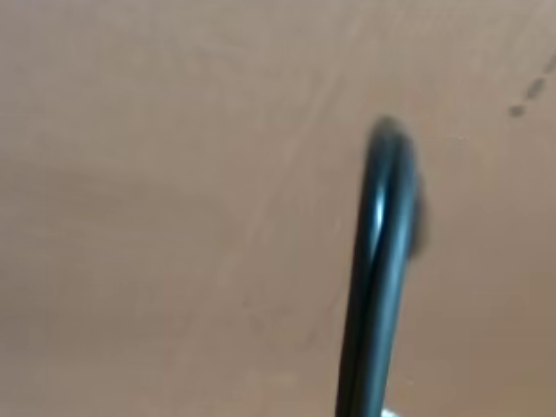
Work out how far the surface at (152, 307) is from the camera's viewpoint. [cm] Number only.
56.5

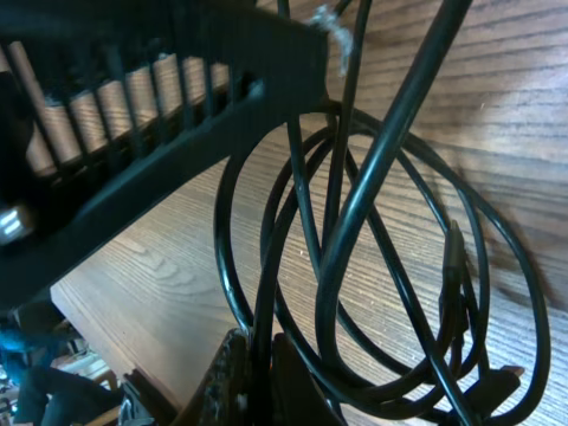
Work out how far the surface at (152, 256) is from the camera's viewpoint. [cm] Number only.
44.6

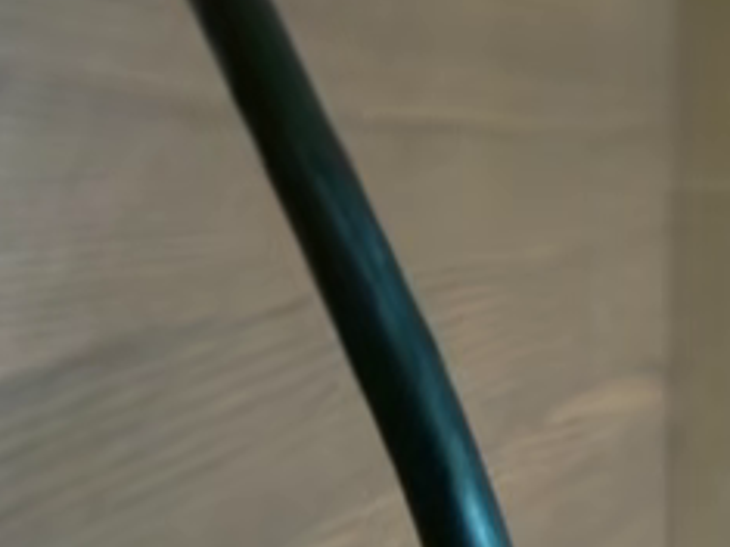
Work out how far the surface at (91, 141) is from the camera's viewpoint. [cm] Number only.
40.9

